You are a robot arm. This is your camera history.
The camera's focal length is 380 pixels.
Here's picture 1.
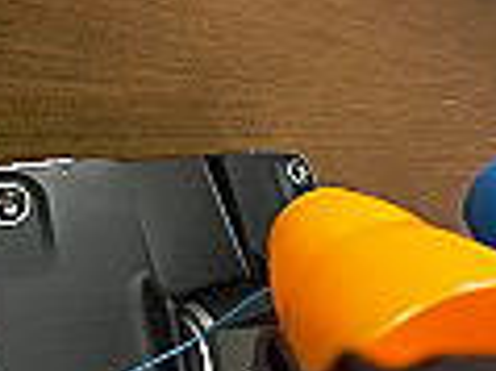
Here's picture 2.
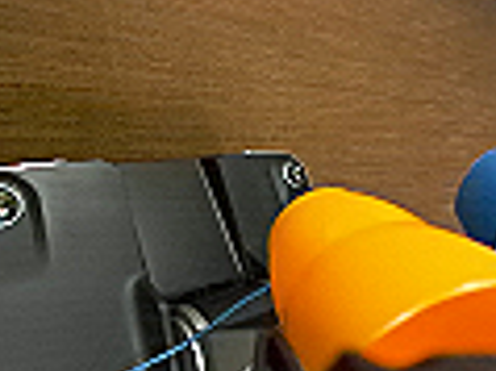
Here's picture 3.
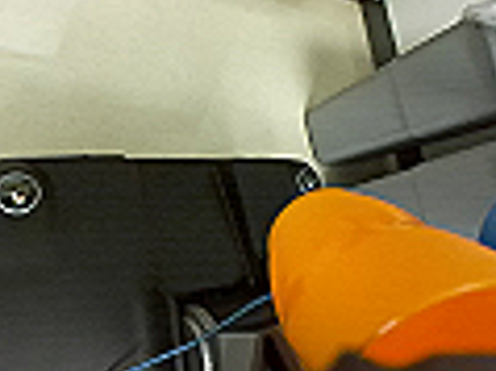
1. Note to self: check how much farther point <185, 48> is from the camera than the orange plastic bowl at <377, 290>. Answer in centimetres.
93.5
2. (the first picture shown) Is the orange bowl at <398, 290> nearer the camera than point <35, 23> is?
Yes
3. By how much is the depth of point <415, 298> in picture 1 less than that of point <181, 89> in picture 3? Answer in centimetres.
90.2
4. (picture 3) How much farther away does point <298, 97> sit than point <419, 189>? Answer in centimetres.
31.1
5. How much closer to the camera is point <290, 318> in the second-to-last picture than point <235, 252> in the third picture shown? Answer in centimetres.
51.4
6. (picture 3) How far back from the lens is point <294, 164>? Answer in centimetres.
80.5
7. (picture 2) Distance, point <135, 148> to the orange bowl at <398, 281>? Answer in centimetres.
71.5
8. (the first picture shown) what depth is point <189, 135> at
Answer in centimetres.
85.1
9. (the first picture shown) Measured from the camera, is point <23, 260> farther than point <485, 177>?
Yes
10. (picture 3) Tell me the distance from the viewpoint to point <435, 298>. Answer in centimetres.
10.9
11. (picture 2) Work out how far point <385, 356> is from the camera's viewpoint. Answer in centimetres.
13.6
